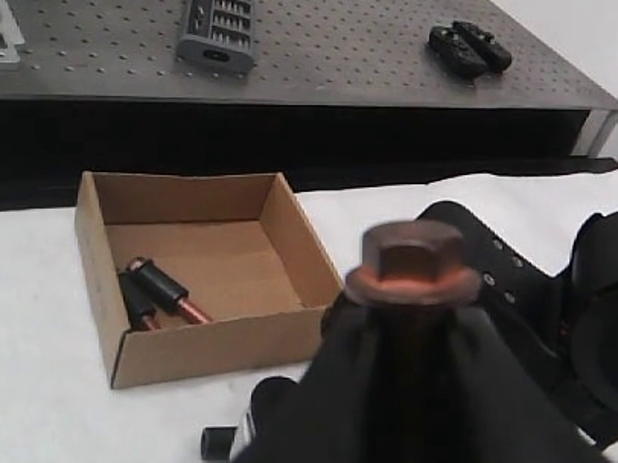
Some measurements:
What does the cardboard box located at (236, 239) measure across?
0.157 metres

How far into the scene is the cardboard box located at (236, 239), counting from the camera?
0.594 metres

